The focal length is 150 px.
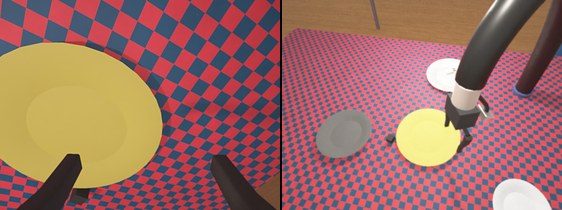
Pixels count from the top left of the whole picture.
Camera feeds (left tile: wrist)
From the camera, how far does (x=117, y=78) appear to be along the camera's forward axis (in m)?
0.189

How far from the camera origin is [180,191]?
13.48 inches

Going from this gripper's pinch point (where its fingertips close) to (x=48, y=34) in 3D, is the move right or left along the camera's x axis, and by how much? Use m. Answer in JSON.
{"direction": "left", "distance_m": 0.108}

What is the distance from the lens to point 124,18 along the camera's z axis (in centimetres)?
16.9

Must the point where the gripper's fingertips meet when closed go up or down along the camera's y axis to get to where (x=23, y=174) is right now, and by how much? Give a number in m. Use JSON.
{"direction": "down", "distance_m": 0.086}

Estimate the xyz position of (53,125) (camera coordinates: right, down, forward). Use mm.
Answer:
(-130, 30, 225)

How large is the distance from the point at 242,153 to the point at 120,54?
0.973 feet

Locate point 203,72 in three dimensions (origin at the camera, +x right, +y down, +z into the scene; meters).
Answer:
(0.087, -0.045, 0.208)

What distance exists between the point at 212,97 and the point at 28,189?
0.382 m

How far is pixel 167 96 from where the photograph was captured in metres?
0.222

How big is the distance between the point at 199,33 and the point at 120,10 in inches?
3.82

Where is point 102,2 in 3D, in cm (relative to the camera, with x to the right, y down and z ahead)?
(-4.0, -10.9, 16.0)

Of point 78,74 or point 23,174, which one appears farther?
point 23,174

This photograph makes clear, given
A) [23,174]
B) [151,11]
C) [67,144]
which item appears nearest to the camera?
[151,11]

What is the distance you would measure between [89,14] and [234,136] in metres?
0.297

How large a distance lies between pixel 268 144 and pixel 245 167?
67 mm

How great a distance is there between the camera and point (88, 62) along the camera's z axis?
0.176 meters

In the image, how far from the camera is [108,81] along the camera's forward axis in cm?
19.2

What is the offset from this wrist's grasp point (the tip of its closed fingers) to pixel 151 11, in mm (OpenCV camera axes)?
(9, -147, 57)

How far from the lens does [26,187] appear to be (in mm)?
295

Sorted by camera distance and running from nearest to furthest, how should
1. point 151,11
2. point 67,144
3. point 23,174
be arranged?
point 151,11, point 67,144, point 23,174

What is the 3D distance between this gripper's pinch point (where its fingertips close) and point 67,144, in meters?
0.183

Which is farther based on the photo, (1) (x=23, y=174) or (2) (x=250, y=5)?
(1) (x=23, y=174)

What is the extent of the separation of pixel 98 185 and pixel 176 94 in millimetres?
222

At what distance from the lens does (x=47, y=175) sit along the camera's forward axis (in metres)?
0.263

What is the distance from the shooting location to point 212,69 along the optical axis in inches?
8.16
